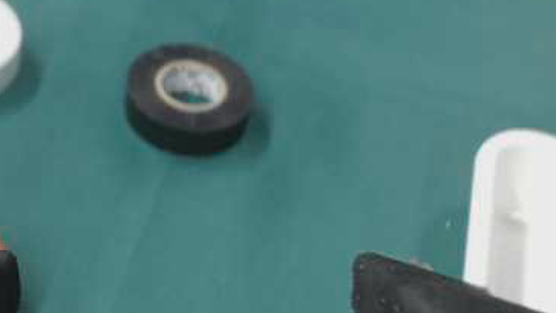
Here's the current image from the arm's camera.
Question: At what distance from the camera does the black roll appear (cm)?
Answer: 52.0 cm.

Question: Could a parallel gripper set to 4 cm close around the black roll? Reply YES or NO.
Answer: NO.

